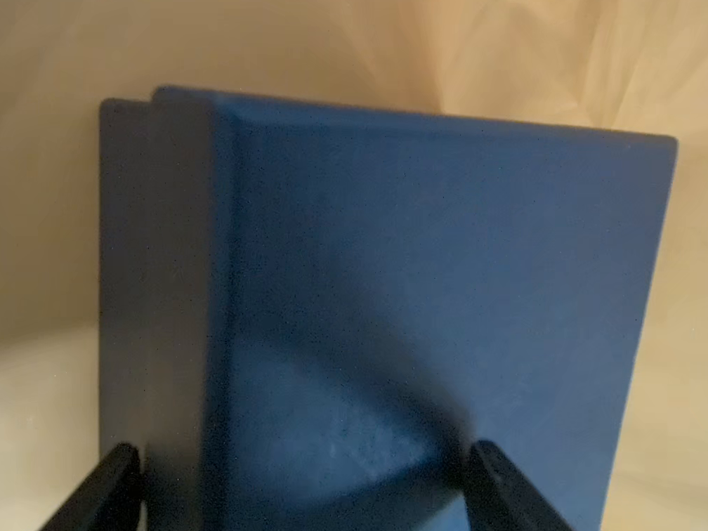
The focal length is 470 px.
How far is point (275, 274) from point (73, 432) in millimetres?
90

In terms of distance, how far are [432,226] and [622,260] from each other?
7.3 cm

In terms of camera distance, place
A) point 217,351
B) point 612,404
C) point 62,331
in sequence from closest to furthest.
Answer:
point 217,351 → point 62,331 → point 612,404

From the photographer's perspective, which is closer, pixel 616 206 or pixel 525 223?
pixel 525 223

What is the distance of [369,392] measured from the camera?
0.082 metres

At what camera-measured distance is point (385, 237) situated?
0.077 metres

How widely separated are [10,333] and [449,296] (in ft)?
0.323

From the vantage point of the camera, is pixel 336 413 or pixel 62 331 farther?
pixel 62 331

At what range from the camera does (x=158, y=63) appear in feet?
0.352

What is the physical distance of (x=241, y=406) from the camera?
0.067m

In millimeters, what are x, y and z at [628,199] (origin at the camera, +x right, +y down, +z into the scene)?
(68, -16, 126)

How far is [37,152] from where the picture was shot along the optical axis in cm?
9.6

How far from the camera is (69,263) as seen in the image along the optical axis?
107 millimetres

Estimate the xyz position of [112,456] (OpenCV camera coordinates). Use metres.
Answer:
(-0.046, 0.033, 0.088)

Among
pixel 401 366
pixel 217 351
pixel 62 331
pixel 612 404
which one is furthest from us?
pixel 612 404

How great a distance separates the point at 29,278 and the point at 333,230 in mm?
80

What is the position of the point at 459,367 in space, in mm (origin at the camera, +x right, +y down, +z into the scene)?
(19, 17, 94)

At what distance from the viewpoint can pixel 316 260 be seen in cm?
6.9

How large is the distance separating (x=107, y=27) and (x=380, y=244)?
0.080m

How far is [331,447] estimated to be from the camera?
7.9cm

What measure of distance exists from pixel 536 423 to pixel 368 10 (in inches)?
4.62

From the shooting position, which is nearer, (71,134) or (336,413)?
(336,413)

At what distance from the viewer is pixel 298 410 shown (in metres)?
0.073
